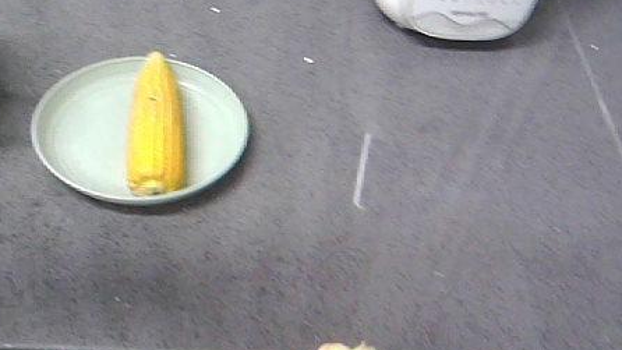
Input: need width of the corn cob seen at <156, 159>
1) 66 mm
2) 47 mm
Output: 2) 47 mm
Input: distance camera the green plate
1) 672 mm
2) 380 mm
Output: 1) 672 mm
